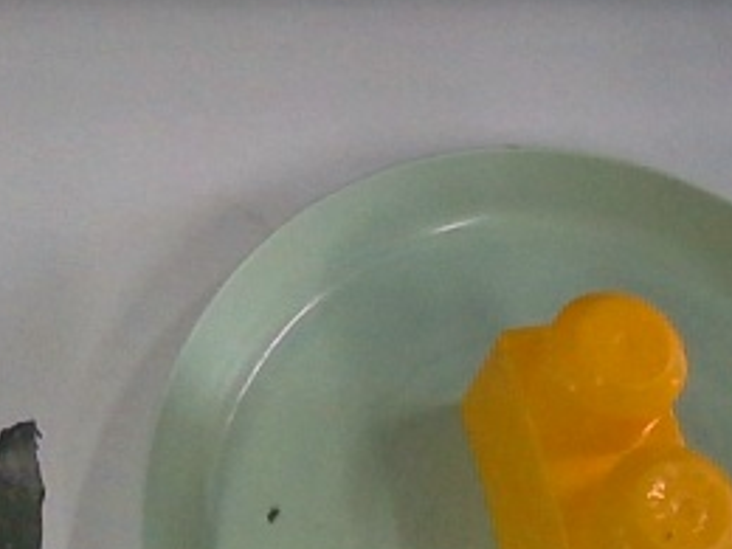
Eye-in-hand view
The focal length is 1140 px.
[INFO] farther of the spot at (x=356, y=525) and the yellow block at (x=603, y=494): The spot at (x=356, y=525)
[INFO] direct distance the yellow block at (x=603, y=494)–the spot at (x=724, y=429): 0.074 m
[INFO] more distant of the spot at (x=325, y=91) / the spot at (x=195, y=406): The spot at (x=325, y=91)
